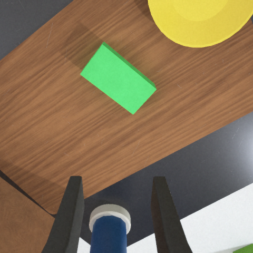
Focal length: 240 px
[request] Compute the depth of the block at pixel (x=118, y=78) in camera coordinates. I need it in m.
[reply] 0.350 m
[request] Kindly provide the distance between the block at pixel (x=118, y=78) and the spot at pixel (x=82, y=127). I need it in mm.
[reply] 120 mm
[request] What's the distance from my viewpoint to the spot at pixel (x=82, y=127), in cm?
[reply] 41.9 cm
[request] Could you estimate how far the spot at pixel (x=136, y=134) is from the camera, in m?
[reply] 0.427 m
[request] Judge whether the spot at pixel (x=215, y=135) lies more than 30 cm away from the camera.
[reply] yes
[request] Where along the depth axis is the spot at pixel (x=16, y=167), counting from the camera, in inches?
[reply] 18.0 in
